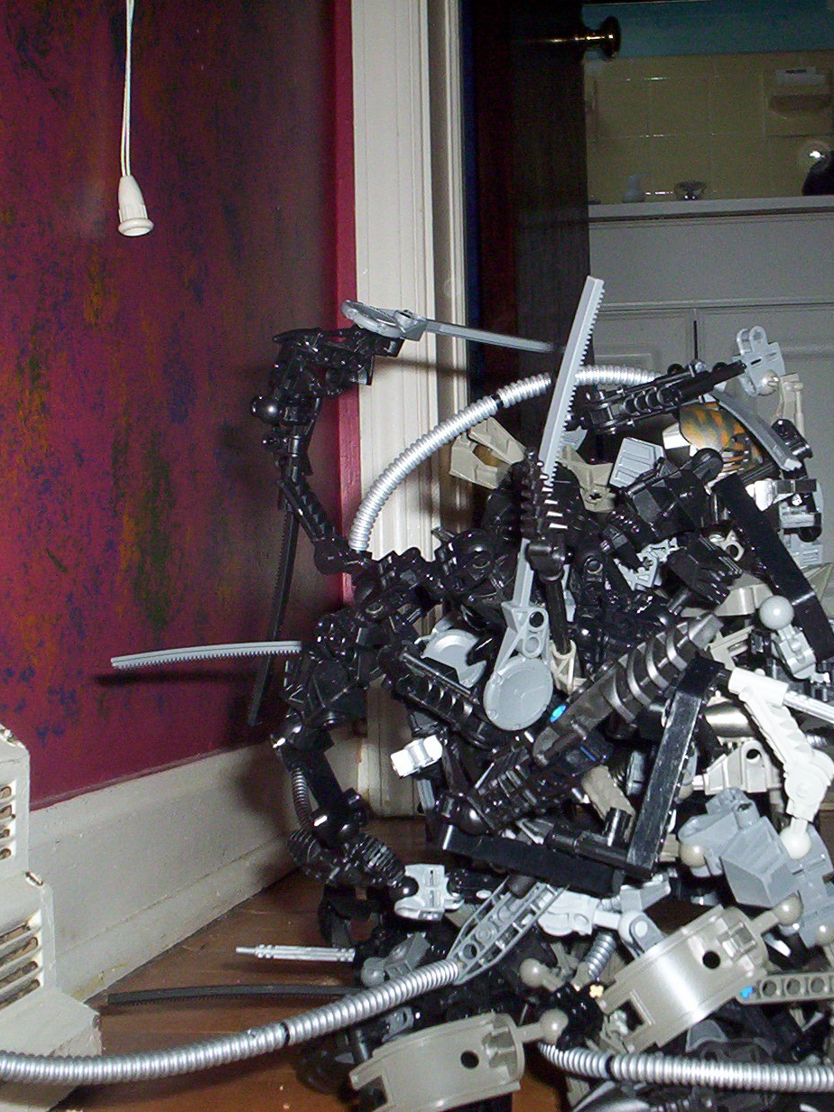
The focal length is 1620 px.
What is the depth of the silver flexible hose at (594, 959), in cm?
55.7
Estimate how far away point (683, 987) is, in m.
0.46
